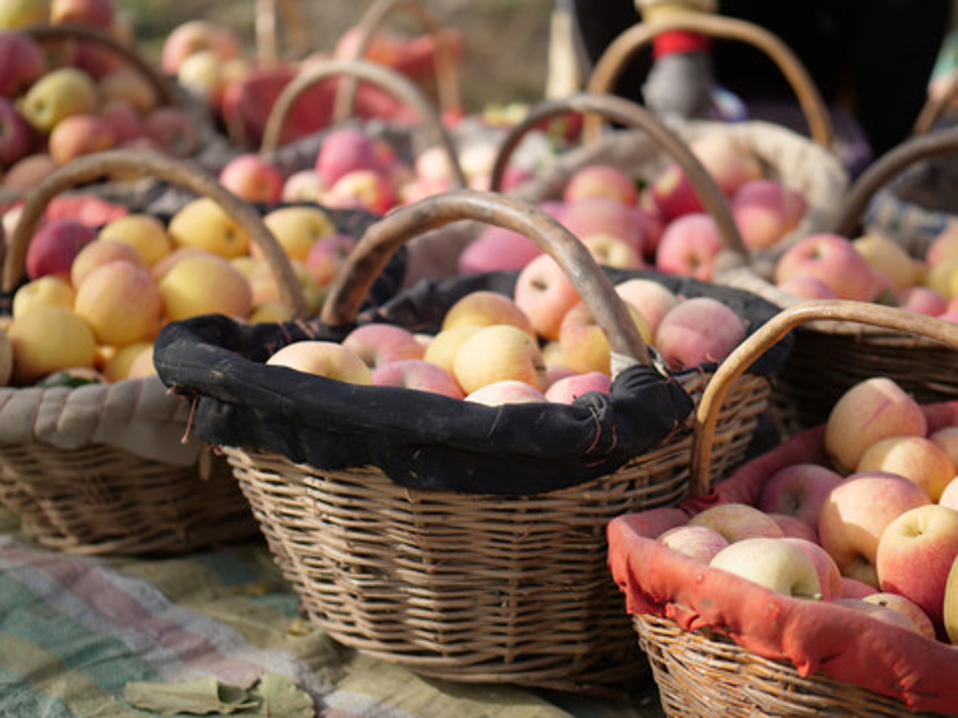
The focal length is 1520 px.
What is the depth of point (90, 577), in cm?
135.8
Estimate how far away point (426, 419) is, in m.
1.058
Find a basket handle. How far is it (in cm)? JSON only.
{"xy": [503, 218], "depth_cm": 118.4}
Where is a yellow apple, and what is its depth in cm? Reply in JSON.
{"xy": [208, 228], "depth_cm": 164.2}
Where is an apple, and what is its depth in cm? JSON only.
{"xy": [865, 519], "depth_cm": 114.5}
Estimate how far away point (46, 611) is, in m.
1.306
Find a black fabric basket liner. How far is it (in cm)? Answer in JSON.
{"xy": [418, 413], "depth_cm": 106.1}
